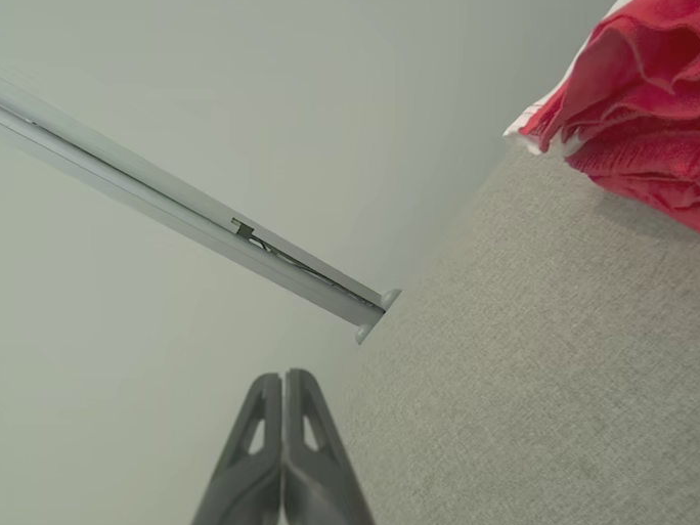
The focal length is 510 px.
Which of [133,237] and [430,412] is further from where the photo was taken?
[133,237]

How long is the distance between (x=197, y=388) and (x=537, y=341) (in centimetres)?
69.6

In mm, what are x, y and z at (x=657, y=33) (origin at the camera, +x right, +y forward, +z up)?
(83, 158, 62)

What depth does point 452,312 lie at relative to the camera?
357 mm

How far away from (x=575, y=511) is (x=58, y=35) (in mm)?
735

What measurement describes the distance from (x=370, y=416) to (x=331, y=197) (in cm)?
43.9

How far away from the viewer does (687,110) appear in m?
0.170

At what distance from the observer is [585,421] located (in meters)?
0.217

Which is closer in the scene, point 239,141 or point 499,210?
point 499,210

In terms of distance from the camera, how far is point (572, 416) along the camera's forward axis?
224mm

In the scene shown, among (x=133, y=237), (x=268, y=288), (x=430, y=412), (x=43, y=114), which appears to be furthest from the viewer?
(x=268, y=288)

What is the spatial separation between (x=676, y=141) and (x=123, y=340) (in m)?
0.779

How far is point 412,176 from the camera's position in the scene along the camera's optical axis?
0.761 metres

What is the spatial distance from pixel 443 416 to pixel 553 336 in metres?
0.077

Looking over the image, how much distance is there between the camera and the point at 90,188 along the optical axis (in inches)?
27.58

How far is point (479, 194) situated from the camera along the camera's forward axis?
43.8 centimetres

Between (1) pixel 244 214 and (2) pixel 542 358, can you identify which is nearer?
(2) pixel 542 358

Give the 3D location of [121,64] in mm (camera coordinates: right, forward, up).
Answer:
(-295, 653, 255)

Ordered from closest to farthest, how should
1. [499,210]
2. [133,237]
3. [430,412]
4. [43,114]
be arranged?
[430,412] < [499,210] < [43,114] < [133,237]

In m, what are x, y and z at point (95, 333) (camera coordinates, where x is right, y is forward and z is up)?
(-0.418, 0.773, -0.112)

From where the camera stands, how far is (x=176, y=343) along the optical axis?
2.631 feet

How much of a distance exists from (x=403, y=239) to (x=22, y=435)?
759 mm

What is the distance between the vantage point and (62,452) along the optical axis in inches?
33.07
